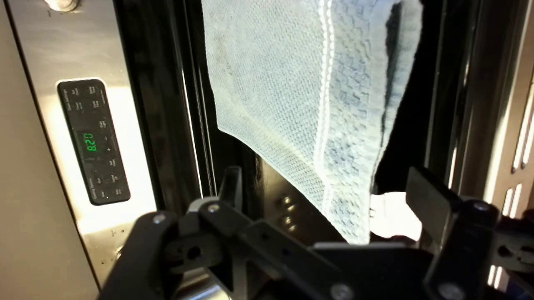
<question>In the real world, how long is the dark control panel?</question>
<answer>Approx. 0.243 m.</answer>
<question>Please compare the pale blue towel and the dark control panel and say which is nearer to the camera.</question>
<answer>The pale blue towel.</answer>
